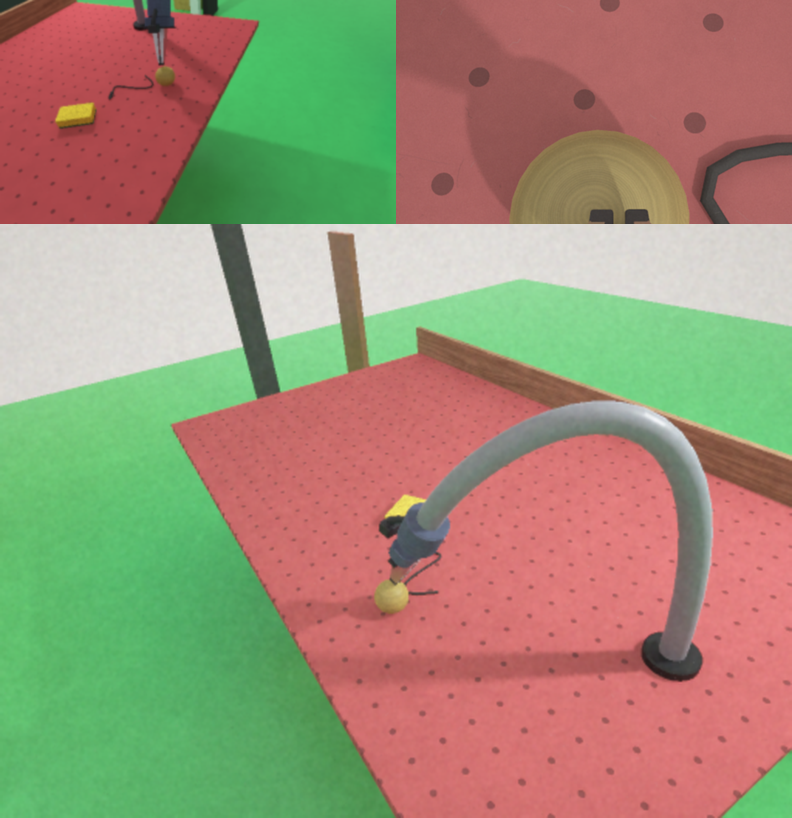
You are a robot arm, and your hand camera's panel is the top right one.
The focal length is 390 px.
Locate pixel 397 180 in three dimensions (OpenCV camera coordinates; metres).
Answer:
(-0.095, 0.033, 0.193)

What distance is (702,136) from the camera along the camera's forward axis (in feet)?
0.614

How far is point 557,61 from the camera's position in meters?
0.205

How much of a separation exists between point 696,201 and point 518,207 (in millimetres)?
87

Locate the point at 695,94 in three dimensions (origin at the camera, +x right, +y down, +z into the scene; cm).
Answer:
(5.1, -0.9, 19.4)

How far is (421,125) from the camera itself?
0.658 feet

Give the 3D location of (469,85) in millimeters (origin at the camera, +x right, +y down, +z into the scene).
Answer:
(-64, -13, 205)

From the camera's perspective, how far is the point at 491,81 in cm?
20.4

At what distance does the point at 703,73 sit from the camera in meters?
0.196

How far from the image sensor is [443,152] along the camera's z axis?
0.642ft

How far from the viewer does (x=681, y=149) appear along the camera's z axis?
186 millimetres

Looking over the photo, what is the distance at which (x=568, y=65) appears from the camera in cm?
20.3

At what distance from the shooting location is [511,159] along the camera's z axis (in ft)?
0.629
